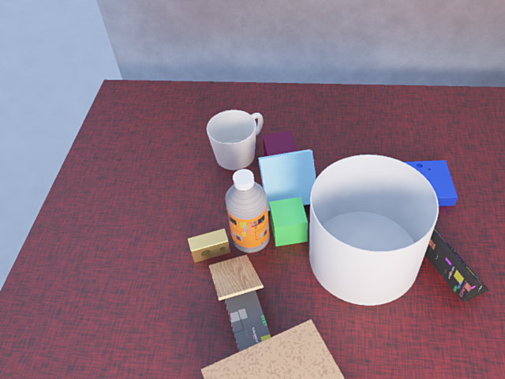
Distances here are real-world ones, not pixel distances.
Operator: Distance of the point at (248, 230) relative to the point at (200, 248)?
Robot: About 84 millimetres.
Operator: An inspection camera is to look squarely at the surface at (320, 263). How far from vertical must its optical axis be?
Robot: About 90 deg.
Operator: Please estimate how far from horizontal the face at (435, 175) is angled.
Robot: About 0 deg.
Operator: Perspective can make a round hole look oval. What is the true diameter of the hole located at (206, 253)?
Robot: About 17 millimetres.
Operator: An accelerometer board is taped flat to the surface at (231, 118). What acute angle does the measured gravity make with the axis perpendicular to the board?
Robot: About 85 deg.
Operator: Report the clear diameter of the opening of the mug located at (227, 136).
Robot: About 88 millimetres.
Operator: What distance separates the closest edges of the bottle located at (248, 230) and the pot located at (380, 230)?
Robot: About 70 millimetres.
